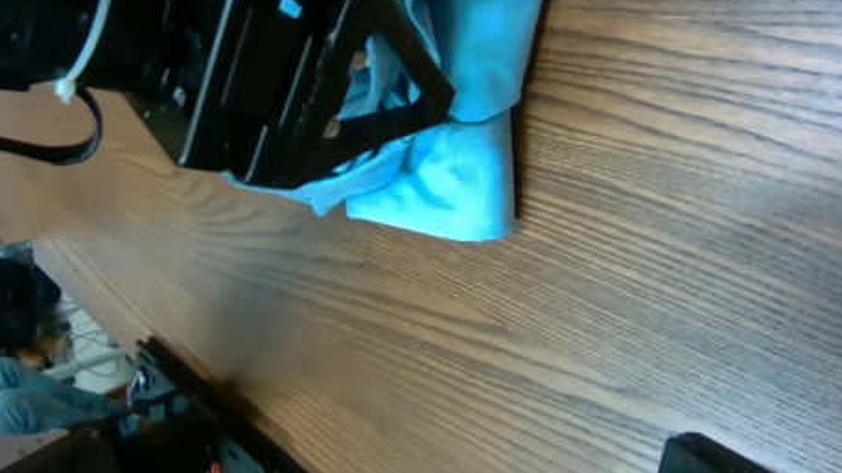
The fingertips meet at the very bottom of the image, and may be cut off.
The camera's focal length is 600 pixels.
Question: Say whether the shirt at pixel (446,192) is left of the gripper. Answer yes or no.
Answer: No.

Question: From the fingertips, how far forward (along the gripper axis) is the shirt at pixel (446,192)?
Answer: 21.0cm along the approach axis.

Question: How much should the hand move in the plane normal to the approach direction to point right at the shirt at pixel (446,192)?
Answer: Move the gripper 2.9cm to the right and 2.9cm down.

